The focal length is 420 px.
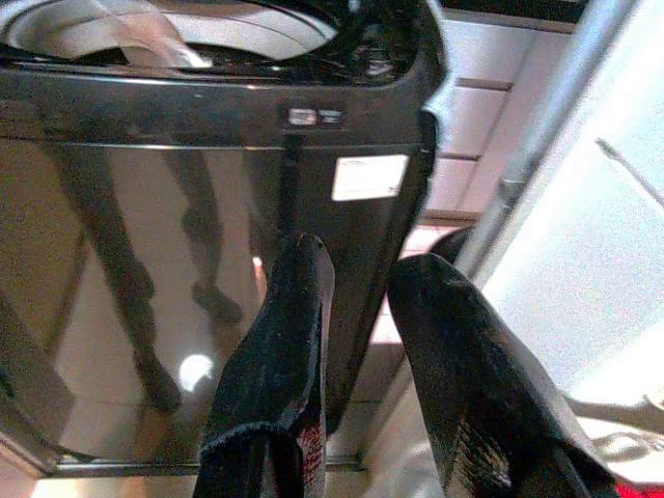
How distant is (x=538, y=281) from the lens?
1.072 ft

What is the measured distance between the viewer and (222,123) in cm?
29.5

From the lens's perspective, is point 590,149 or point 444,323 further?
point 590,149

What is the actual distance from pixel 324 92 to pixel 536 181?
165mm

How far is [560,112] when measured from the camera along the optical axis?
0.279m

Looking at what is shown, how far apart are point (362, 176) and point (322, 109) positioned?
6.5 cm

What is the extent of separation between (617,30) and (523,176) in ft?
0.363

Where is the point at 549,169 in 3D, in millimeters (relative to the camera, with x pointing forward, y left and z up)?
(295, -153, 52)

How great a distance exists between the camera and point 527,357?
0.064 metres

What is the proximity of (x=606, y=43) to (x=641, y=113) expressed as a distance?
4.6 centimetres

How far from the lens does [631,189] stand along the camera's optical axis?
25.1cm

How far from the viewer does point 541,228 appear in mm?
321

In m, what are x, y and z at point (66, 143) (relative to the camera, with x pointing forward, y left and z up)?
(0.300, 0.190, 0.072)

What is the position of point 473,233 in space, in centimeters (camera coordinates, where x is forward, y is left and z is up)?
(37.7, -12.7, 0.9)

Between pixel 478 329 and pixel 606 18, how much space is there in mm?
253

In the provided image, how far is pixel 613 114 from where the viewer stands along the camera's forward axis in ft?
0.841

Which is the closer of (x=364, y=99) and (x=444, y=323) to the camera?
(x=444, y=323)

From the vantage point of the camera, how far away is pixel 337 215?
1.183 ft

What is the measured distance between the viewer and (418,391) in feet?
0.268

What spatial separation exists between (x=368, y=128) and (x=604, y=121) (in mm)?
151

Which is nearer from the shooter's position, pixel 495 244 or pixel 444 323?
pixel 444 323
